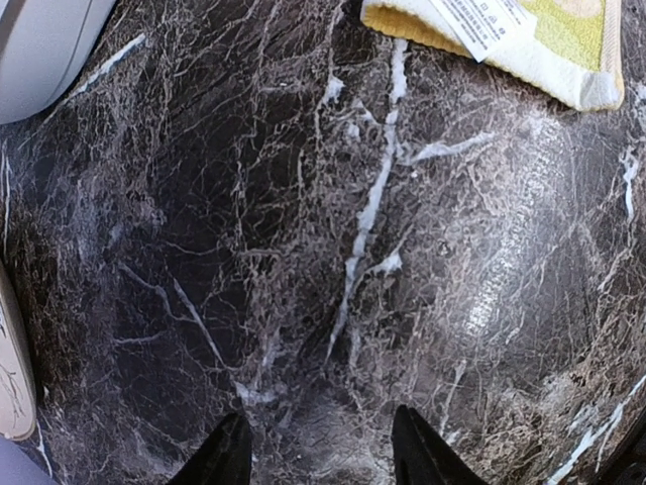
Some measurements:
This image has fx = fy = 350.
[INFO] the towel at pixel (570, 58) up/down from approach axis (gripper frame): up by 11.5 cm
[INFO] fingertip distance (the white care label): 14.3 cm
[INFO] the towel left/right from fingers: right by 10.0 cm
